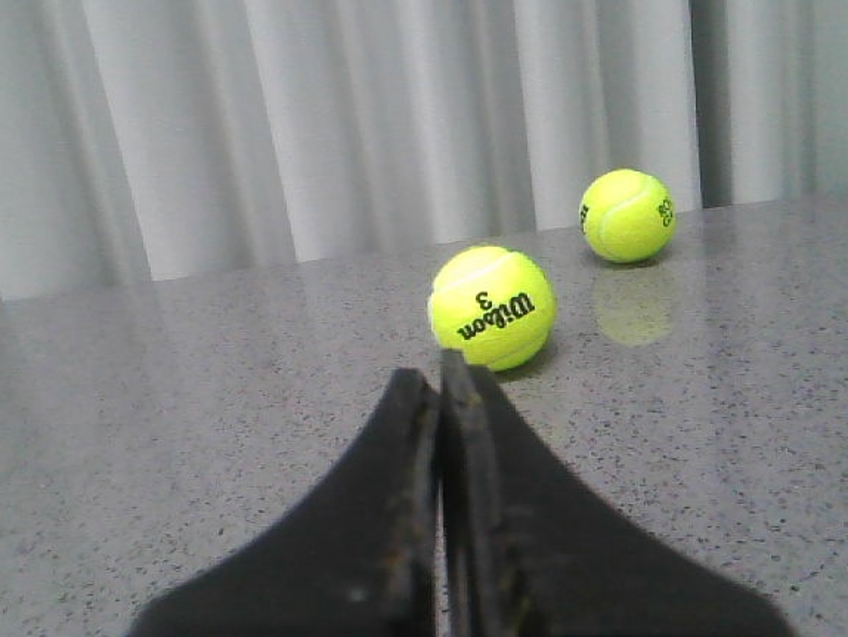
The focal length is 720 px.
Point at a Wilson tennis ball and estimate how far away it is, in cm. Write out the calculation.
Position in the image: (492, 305)
Edges: (432, 290), (552, 324)
Size in pixels = √((552 − 432)² + (324 − 290)²) = 125 px
Actual size ≈ 6.5 cm
Depth = focal length × actual size / size in pixels = 720 × 6.5 / 125 = 37.4 cm
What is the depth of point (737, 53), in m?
0.620
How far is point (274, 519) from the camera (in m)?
0.295
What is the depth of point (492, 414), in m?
0.100
